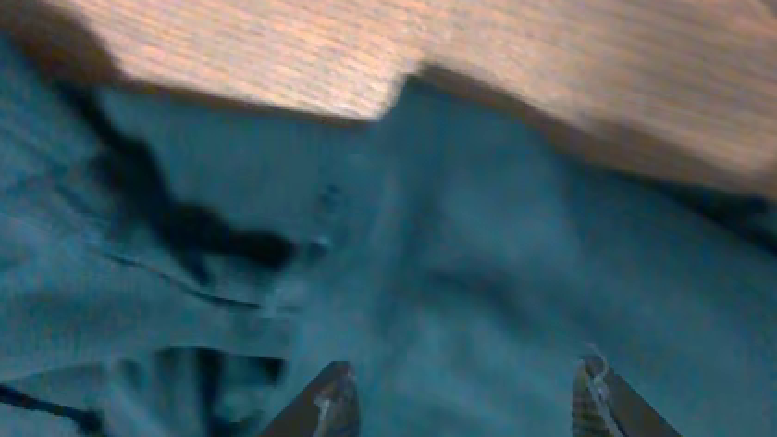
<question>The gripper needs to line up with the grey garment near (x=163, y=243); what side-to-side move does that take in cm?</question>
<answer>10.3 left</answer>
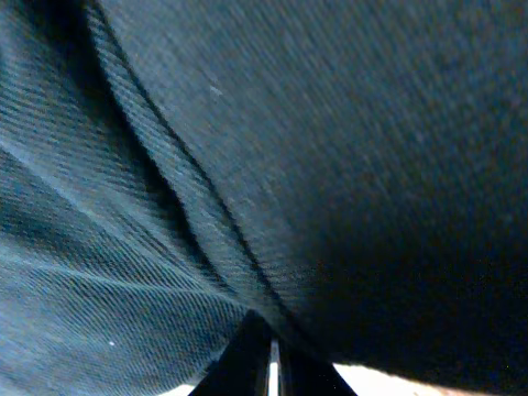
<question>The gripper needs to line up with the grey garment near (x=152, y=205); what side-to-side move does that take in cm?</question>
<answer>2.8 left</answer>
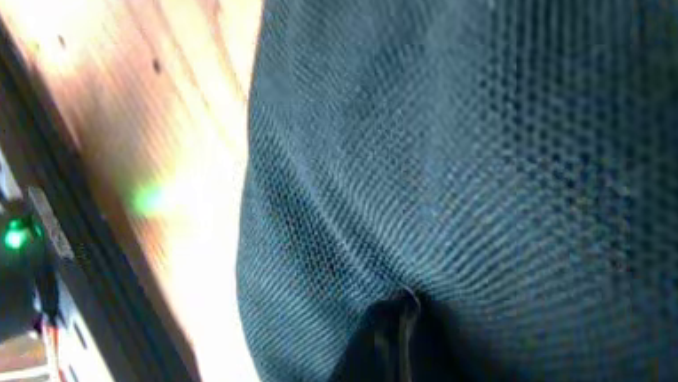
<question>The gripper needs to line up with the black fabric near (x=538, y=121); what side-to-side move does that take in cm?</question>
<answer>1.9 right</answer>
